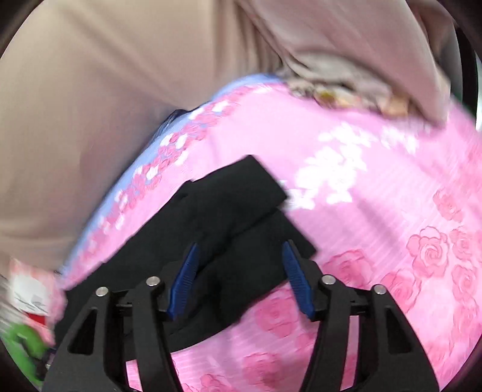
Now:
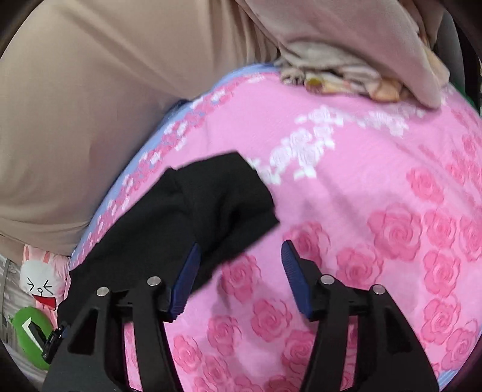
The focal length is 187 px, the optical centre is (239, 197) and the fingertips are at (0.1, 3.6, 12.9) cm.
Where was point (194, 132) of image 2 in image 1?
[196, 145]
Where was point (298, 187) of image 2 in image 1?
[333, 212]
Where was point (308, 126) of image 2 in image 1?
[333, 144]
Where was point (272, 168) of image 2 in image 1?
[300, 190]
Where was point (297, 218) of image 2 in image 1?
[337, 246]
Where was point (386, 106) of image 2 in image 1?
[396, 122]
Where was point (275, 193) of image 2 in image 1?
[308, 218]
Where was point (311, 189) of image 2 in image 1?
[349, 214]
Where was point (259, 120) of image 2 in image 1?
[277, 135]
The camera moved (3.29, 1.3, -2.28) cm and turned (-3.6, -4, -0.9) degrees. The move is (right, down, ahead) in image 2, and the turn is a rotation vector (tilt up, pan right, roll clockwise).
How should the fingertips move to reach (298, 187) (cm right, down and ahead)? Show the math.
Same point in image 1: (333, 212)
Lens distortion: too large to triangulate
Depth by eye: about 14.7 cm
Right of the camera: about 4.8 cm
Down from the camera: about -0.8 cm
From the fingertips = (right, down, depth) - fingertips = (4.8, -0.8, 14.7) - (0.1, 3.6, 12.9) = (4.7, -4.4, 1.8) cm
Between the fingers? no
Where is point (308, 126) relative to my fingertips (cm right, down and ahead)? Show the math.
Same point in image 1: (333, 144)
Lens distortion: too large to triangulate
Depth by eye: about 16.9 cm
Right of the camera: about 7.0 cm
Down from the camera: about -7.2 cm
From the fingertips = (right, down, depth) - fingertips = (7.0, -7.2, 16.9) - (0.1, 3.6, 12.9) = (6.9, -10.8, 4.0) cm
Between the fingers? no
